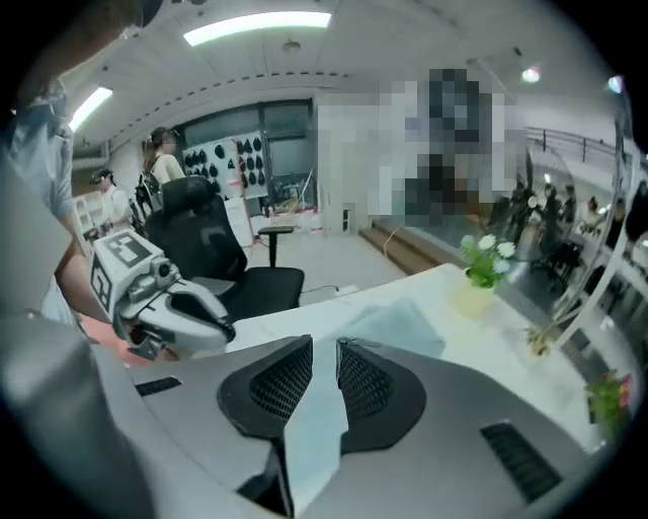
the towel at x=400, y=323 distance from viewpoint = 0.29 m
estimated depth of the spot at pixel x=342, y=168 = 2.17 m
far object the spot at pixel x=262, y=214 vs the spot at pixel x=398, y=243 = The spot at pixel x=262, y=214
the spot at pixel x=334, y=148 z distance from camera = 1.99 m
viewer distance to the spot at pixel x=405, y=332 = 0.27 m
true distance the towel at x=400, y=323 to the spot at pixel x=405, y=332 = 0.02 m
